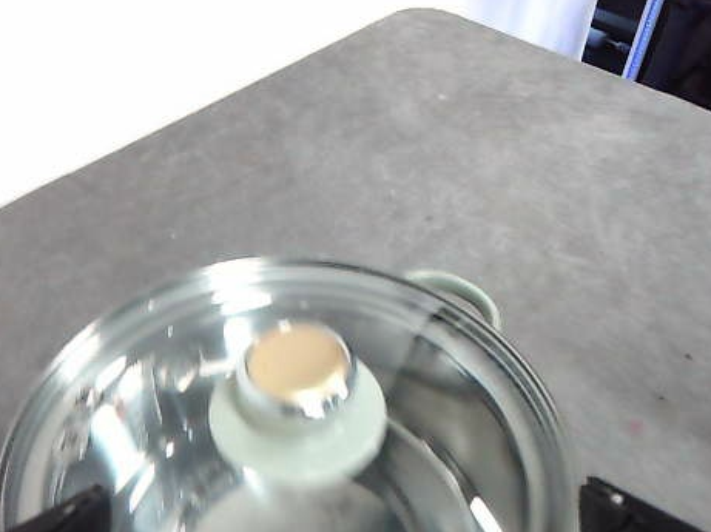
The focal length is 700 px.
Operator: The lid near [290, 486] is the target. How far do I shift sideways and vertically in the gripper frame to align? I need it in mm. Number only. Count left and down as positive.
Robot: [21, 63]
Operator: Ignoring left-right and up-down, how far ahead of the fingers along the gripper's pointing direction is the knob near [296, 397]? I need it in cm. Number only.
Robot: 11.8
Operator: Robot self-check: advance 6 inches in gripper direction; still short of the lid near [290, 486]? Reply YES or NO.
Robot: NO
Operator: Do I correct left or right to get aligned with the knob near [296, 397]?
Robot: left
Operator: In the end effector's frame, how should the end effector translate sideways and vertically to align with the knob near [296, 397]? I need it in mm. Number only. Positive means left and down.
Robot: [18, 28]
